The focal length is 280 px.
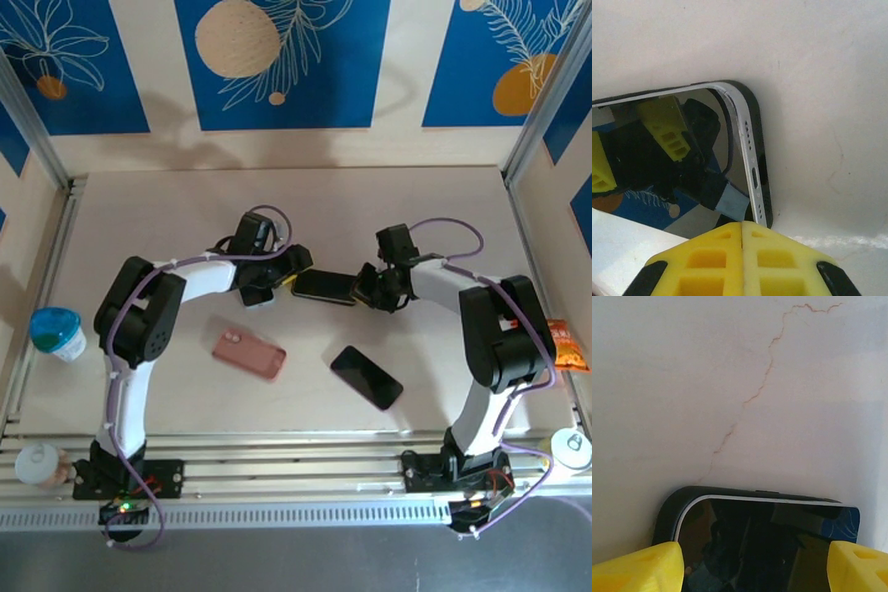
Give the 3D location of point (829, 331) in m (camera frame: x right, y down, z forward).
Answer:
(0.060, -0.075, 0.184)

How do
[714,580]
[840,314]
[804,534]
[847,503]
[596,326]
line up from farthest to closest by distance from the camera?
1. [847,503]
2. [840,314]
3. [804,534]
4. [714,580]
5. [596,326]

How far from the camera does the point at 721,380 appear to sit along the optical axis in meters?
0.122

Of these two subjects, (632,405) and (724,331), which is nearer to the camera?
(632,405)

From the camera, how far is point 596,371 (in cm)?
8.7

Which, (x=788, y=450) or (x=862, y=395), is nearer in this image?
(x=788, y=450)

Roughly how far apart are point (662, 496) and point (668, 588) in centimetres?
3.5

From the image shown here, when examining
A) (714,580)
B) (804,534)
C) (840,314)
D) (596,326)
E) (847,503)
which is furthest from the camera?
(847,503)

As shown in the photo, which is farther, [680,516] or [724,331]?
[724,331]

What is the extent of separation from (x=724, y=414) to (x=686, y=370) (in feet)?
0.084

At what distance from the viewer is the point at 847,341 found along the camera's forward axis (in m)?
0.204

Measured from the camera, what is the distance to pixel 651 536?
0.103 meters

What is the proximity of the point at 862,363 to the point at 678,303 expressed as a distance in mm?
171

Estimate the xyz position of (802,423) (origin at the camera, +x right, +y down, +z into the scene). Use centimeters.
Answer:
(3.8, -1.3, 16.8)

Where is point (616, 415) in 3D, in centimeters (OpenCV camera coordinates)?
(-4.0, -0.9, 9.2)

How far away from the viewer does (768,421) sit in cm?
14.6

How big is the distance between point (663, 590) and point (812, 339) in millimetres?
155

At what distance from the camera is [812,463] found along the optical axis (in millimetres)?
179

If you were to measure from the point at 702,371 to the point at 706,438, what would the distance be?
27 millimetres

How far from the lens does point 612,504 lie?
9.2 cm

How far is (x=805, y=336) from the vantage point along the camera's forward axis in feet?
0.540

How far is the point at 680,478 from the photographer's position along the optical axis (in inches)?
4.35

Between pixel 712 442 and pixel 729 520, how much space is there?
0.110 ft
